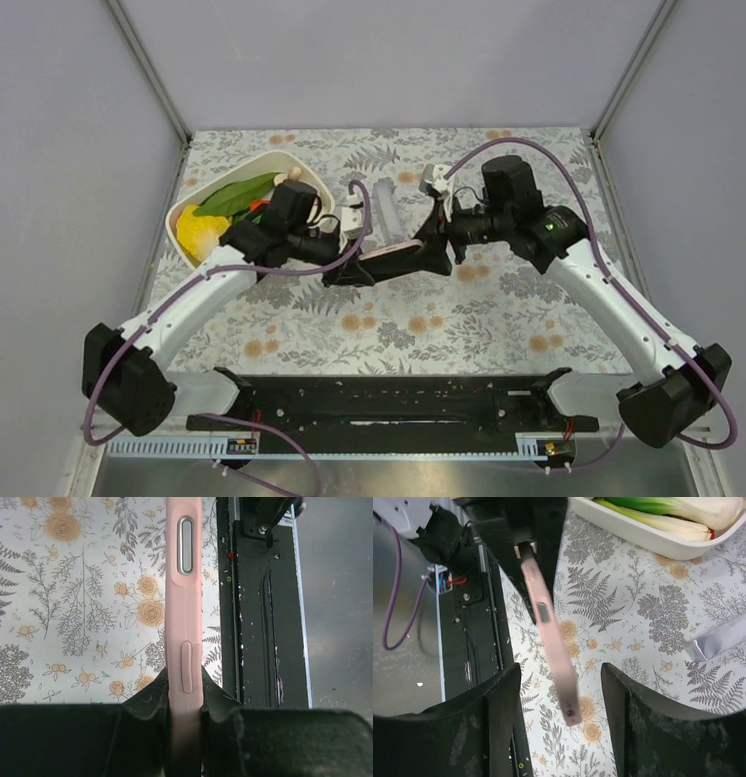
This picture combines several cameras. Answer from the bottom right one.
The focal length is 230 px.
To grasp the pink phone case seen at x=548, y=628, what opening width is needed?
11 mm
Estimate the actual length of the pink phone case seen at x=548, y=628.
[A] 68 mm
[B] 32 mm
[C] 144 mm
[C] 144 mm
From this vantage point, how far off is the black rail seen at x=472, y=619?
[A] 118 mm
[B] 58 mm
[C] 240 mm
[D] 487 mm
[D] 487 mm
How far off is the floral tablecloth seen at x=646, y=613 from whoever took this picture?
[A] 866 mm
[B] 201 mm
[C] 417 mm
[C] 417 mm
